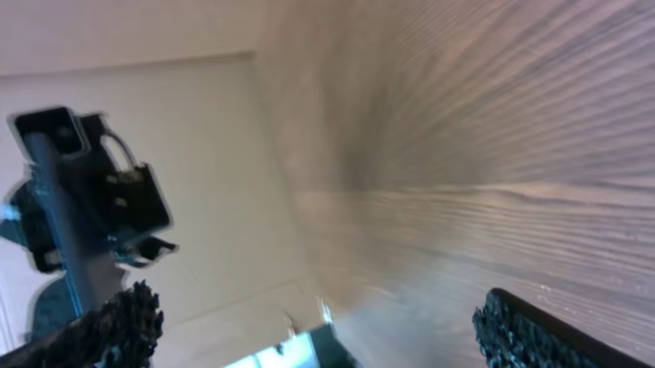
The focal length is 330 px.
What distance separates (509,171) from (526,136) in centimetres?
3.2

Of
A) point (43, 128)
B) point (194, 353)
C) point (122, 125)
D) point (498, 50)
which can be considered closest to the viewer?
point (498, 50)

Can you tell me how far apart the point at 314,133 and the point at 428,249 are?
1.016ft

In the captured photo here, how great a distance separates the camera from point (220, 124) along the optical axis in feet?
2.750

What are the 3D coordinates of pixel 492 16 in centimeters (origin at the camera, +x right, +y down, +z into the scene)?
(11.7, -11.5, 22.8)

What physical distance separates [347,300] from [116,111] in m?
0.672

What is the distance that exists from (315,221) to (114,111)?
0.527 m

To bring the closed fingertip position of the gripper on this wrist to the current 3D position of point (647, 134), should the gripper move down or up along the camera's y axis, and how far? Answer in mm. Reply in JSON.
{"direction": "up", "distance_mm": 60}

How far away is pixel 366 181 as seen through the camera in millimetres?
469

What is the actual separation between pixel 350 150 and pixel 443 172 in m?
0.191

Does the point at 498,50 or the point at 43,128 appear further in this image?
the point at 43,128

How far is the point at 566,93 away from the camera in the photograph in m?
0.200

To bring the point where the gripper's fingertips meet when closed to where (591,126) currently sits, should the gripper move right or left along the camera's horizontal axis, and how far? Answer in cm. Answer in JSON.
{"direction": "right", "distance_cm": 15.6}

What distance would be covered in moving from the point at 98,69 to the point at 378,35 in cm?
70.3

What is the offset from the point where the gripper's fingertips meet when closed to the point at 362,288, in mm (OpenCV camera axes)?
(69, 158, 506)

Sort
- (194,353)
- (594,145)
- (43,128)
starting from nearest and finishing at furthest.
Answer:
1. (594,145)
2. (43,128)
3. (194,353)

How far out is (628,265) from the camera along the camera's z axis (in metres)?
0.196

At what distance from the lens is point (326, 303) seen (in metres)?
0.861

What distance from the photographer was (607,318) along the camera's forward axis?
0.708ft

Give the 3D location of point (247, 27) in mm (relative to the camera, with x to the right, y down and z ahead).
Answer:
(-165, -333, 707)

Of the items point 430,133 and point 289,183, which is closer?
point 430,133

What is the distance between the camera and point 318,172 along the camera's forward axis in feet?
2.094

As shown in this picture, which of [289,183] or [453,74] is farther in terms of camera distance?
[289,183]

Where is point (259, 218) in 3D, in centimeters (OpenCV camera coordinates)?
(-17.1, 9.3, 87.3)

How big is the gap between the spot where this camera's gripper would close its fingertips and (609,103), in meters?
0.196

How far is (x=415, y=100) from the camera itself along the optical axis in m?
0.327

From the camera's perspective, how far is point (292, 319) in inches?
35.69
